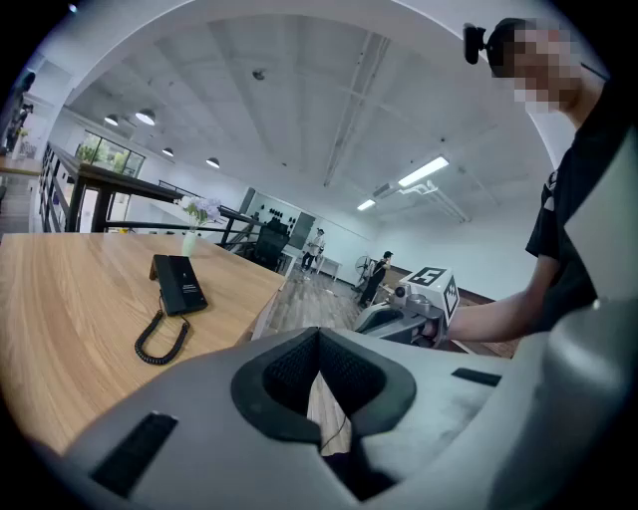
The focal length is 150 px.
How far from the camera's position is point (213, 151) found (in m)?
4.43

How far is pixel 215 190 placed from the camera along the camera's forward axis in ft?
15.59

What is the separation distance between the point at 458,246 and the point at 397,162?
2206mm

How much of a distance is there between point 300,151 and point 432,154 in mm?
3369

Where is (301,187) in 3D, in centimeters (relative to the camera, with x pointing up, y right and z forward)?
(248.7, -61.9, 523.1)

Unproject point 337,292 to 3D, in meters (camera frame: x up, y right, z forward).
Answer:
(-1.075, 0.549, 4.257)

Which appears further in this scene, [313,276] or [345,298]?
[313,276]

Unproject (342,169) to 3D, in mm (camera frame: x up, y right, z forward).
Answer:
(2472, 691, 3973)

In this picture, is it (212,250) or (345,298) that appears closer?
(212,250)

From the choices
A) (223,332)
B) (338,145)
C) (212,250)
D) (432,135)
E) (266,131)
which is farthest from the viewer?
(266,131)

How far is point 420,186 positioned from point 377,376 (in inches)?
123.27

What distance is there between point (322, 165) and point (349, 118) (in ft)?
7.09

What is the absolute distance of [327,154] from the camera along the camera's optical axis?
3609mm

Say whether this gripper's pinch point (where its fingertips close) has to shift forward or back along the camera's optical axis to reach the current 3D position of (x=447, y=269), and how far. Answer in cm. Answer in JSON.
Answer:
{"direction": "forward", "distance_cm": 9.4}

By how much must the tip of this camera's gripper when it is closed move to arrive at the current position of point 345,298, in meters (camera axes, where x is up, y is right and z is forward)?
(-1.134, 0.733, 3.903)

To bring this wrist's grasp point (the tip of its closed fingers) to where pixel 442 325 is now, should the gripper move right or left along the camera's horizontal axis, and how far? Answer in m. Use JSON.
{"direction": "right", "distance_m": 0.173}

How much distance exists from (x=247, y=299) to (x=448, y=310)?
0.62 meters

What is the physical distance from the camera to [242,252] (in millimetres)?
2182

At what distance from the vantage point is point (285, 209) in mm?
5397

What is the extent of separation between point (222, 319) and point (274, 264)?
80.23 inches

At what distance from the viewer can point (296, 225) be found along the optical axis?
5.45 meters

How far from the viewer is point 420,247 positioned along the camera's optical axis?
352.6cm

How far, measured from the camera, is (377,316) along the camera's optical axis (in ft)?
0.73

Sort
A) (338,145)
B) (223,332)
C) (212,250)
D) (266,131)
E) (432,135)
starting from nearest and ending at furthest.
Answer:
1. (223,332)
2. (212,250)
3. (432,135)
4. (338,145)
5. (266,131)

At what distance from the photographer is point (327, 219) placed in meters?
5.52

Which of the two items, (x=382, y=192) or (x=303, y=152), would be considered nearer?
(x=382, y=192)

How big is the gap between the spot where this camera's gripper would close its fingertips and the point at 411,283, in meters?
0.19
